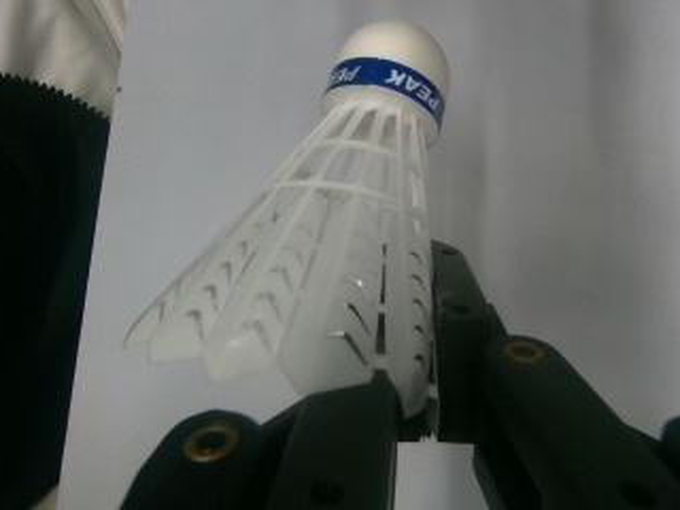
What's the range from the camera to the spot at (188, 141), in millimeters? About 188 mm from the camera.
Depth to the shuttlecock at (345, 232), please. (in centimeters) Maybe 8 cm.
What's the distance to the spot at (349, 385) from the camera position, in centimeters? Roughly 7 cm.
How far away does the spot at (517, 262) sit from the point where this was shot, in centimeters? Approximately 17 cm.
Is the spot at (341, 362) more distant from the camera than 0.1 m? No.
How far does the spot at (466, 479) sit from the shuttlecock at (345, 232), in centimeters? 12 cm or so.
